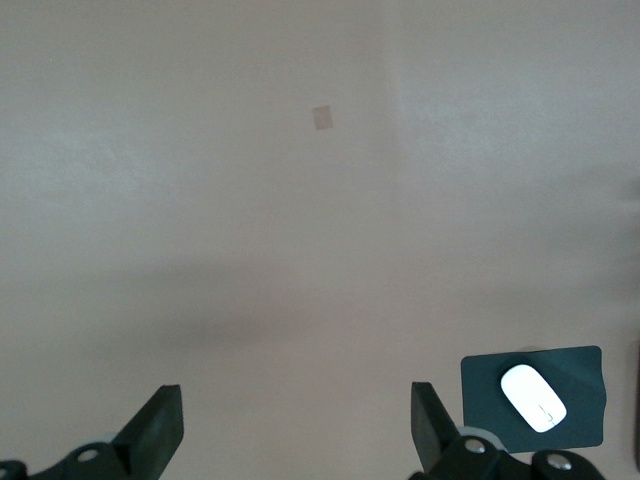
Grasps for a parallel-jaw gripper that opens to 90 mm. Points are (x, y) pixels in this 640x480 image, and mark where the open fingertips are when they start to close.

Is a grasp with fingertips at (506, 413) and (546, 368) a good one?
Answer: Yes

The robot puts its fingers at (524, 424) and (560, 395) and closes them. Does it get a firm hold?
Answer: Yes

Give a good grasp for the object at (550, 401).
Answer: [[507, 409], [551, 378]]

